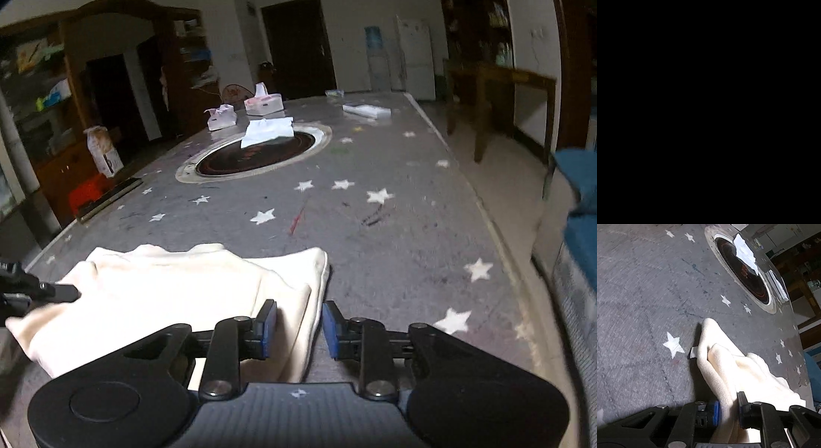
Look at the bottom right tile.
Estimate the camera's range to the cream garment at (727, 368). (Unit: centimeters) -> 15.8
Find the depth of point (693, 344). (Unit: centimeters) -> 18.3
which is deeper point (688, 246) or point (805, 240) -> point (805, 240)
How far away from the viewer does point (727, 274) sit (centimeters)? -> 34.4
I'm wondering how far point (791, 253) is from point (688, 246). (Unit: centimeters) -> 480.6
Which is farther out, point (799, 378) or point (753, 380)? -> point (799, 378)
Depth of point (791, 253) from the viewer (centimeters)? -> 398.3
